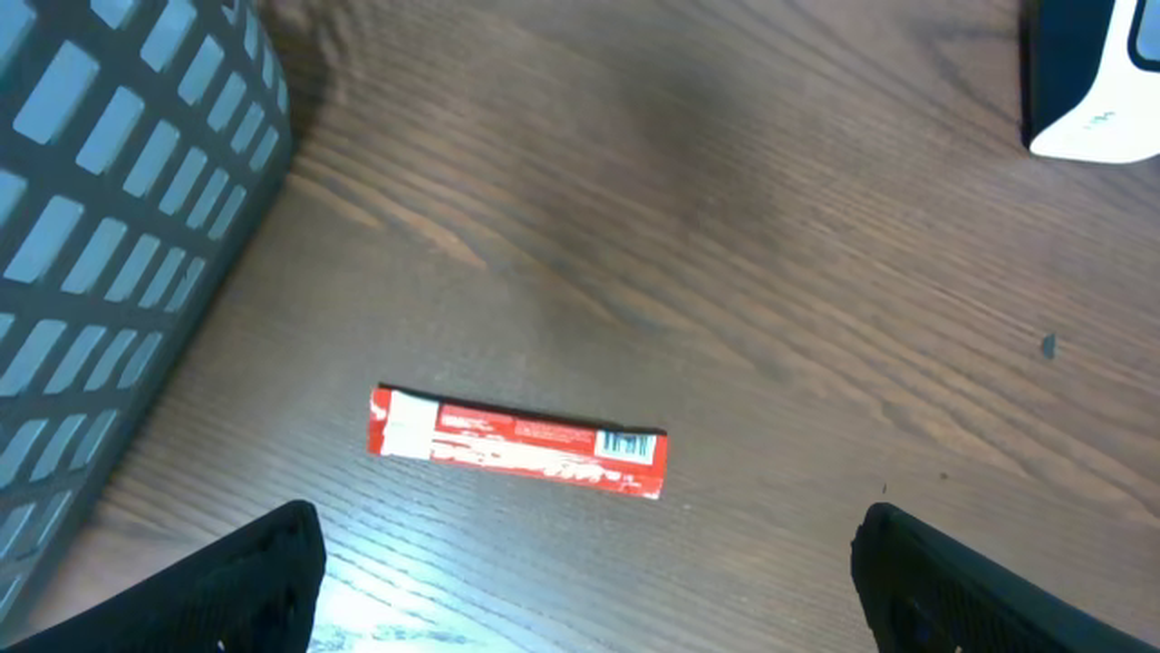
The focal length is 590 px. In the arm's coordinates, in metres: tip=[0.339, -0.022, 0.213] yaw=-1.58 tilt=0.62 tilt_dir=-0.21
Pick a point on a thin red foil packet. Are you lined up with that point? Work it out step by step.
Thin red foil packet: pixel (521, 441)
Where the gripper would land if it went straight down: (520, 453)
Error right in the picture ≈ 0.000 m
Error up in the picture ≈ 0.007 m
Picture right, in the arm's axes = (cos(yaw), sin(yaw)) = (cos(-1.58), sin(-1.58)) = (-0.009, -1.000)
Picture up, in the arm's axes = (-sin(yaw), cos(yaw)) = (1.000, -0.009)
Move = error right × picture right + error up × picture up = 0.000 × (-0.009, -1.000) + 0.007 × (1.000, -0.009) = (0.007, 0.000) m
Goal = tip + move = (0.339, -0.022) + (0.007, 0.000) = (0.346, -0.022) m
Length of the move = √(0.007² + 0.000²) = 0.007 m
Lined up (within 0.02 m)? 0.007 < 0.02, so yes
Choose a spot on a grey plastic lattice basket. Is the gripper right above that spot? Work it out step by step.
Grey plastic lattice basket: pixel (109, 216)
Where the gripper would land if it went straight down: (520, 453)
Error right in the picture ≈ -0.147 m
Error up in the picture ≈ 0.085 m
Picture right, in the arm's axes = (cos(yaw), sin(yaw)) = (cos(-1.58), sin(-1.58)) = (-0.009, -1.000)
Picture up, in the arm's axes = (-sin(yaw), cos(yaw)) = (1.000, -0.009)
Move = error right × picture right + error up × picture up = -0.147 × (-0.009, -1.000) + 0.085 × (1.000, -0.009) = (0.086, 0.146) m
Goal = tip + move = (0.339, -0.022) + (0.086, 0.146) = (0.425, 0.124) m
Length of the move = √(0.086² + 0.146²) = 0.169 m
Lined up (within 0.02 m)? 0.169 ≥ 0.02, so no
